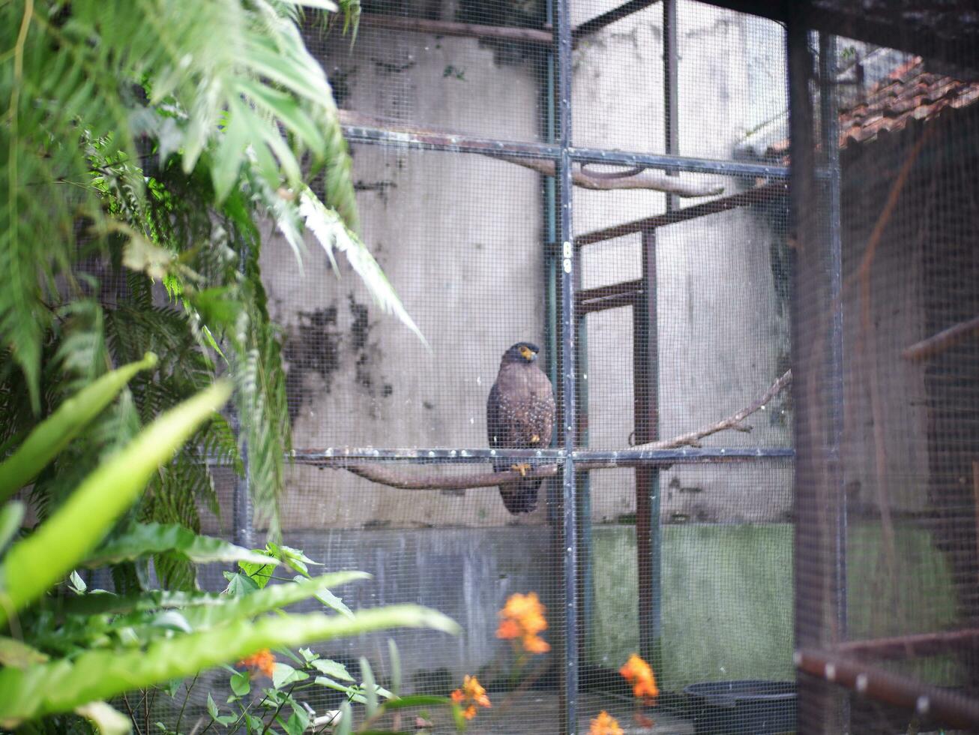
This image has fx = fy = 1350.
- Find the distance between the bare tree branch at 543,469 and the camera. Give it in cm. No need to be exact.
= 460
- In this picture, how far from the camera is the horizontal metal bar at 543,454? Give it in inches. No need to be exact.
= 165
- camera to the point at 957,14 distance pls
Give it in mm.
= 2642
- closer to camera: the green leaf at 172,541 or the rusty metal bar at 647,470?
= green leaf
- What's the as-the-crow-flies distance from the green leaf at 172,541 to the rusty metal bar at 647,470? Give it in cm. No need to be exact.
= 295
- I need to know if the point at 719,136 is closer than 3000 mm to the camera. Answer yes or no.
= no
